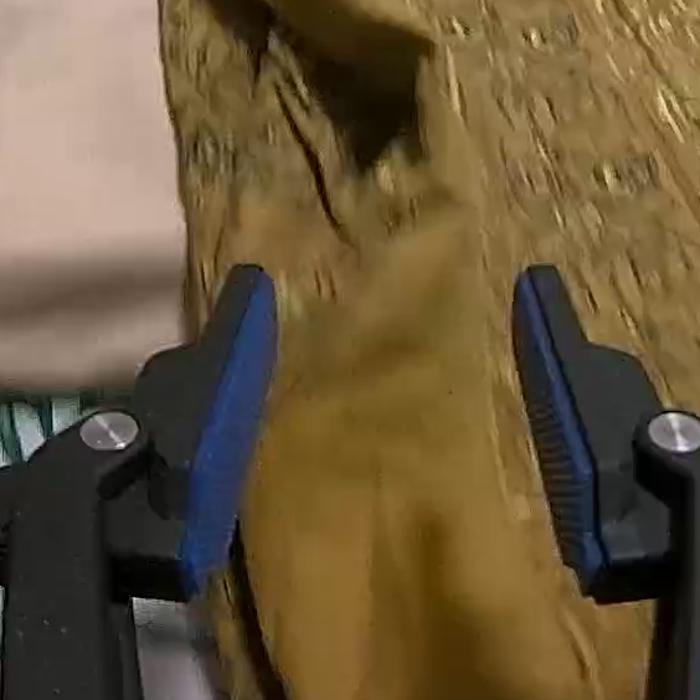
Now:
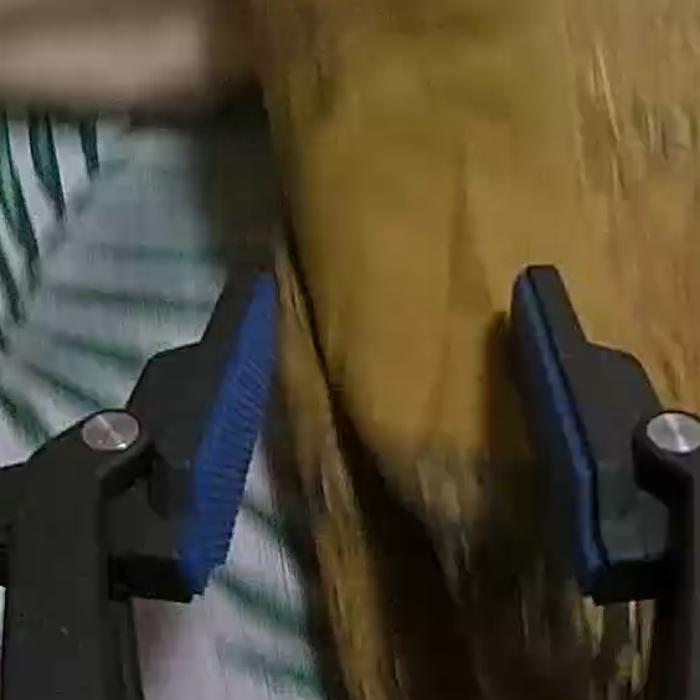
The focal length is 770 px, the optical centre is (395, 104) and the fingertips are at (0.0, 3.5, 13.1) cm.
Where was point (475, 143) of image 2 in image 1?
[391, 468]
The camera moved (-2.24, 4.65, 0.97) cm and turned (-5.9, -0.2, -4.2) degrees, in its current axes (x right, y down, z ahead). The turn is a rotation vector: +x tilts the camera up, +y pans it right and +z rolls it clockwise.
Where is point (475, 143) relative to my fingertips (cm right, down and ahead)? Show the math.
Match in image 1: (391, 468)
Lens distortion: too large to triangulate
Depth ≈ 13.7 cm
Right of the camera = (x − centre x) × depth / focal length = (475 − 395) × 13.7 / 770 = 1.4 cm
Down from the camera = (y − centre y) × depth / focal length = (143 − 104) × 13.7 / 770 = 0.7 cm
Offset = (right, down, depth) − fingertips = (1.4, 0.7, 13.7) − (0.0, 3.5, 13.1) = (1.4, -2.8, 0.6) cm
Between the fingers? no
